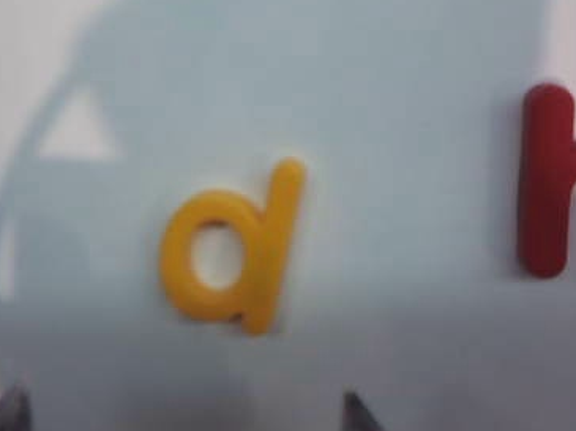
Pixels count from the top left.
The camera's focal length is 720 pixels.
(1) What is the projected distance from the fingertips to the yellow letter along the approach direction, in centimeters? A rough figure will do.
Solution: 3 centimeters.
